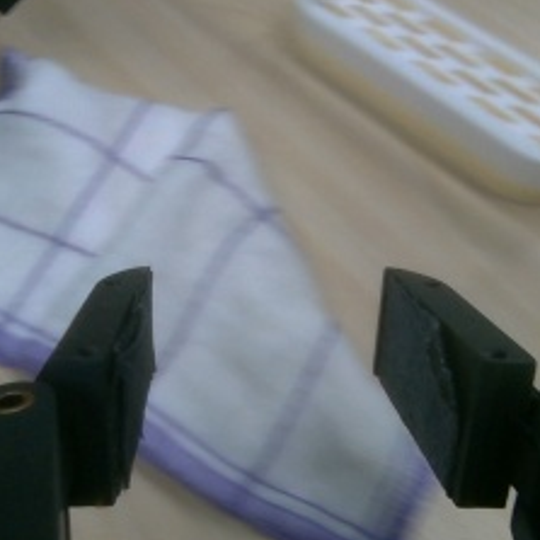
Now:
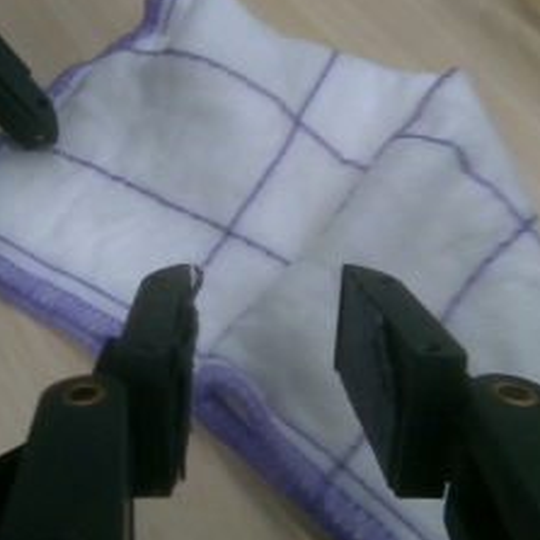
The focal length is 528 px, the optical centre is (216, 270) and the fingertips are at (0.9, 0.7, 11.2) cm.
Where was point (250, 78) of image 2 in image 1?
[72, 127]
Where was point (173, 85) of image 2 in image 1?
[17, 137]
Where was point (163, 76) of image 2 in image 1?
[10, 130]
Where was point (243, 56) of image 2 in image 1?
[67, 111]
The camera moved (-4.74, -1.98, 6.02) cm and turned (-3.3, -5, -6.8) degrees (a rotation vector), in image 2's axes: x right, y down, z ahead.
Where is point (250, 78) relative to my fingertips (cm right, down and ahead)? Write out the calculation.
Match in image 1: (72, 127)
Lens distortion: small
Without the rotation = (72, 127) rotated by (3.3, 5, 6.8) degrees = (138, 83)
Parallax in x = 138 - 250 = -112 px
Pixels from centre = 138 - 216 = -78 px
Depth = (focal length × move right - pixels from centre × move ahead) / parallax = (528 × (-4.74) - (-78) × 6.02) / (-112) = (-2502.72 - (-469.56)) / (-112) = -2033.16 / (-112) = 18.2 cm
Right of the camera = (x - centre x) × depth / focal length = (250 - 216) × 18.2 / 528 = 1.2 cm
Down from the camera = (y - centre y) × depth / focal length = (78 - 270) × 18.2 / 528 = -6.6 cm
Offset = (right, down, depth) - fingertips = (1.2, -6.6, 18.2) - (0.9, 0.7, 11.2) = (0.3, -7.3, 7.0) cm
If I closed now, would that point be between the fingertips? no
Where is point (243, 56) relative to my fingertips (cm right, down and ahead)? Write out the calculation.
Match in image 1: (67, 111)
Lens distortion: small
Without the rotation = (67, 111) rotated by (3.3, 5, 6.8) degrees = (135, 67)
Parallax in x = 135 - 243 = -108 px
Pixels from centre = 135 - 216 = -81 px
Depth = (focal length × move right - pixels from centre × move ahead) / parallax = (528 × (-4.74) - (-81) × 6.02) / (-108) = (-2502.72 - (-487.62)) / (-108) = -2015.1 / (-108) = 18.7 cm
Right of the camera = (x - centre x) × depth / focal length = (243 - 216) × 18.7 / 528 = 1.0 cm
Down from the camera = (y - centre y) × depth / focal length = (56 - 270) × 18.7 / 528 = -7.6 cm
Offset = (right, down, depth) - fingertips = (1.0, -7.6, 18.7) - (0.9, 0.7, 11.2) = (0.1, -8.3, 7.5) cm
If I closed now, would that point be between the fingertips? no
